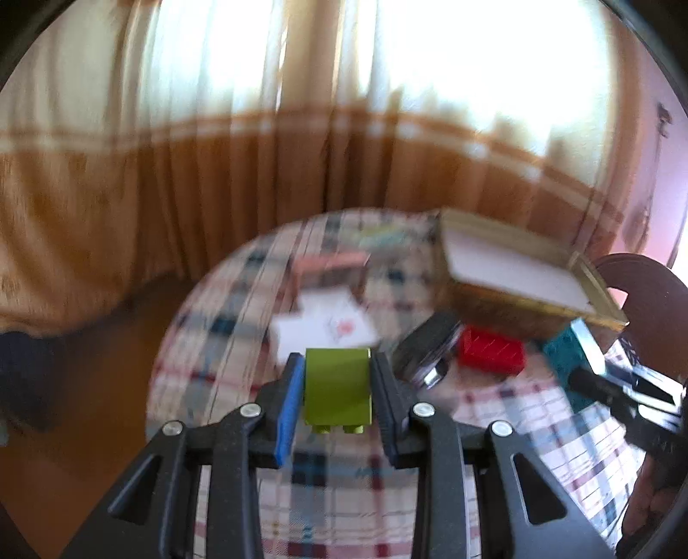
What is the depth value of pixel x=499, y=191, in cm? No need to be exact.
51 cm
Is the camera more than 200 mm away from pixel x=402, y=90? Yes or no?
Yes
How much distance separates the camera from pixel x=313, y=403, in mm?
106 mm
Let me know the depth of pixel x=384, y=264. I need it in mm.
322 mm
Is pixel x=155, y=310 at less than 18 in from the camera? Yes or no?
No
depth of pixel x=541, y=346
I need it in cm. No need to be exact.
22 cm
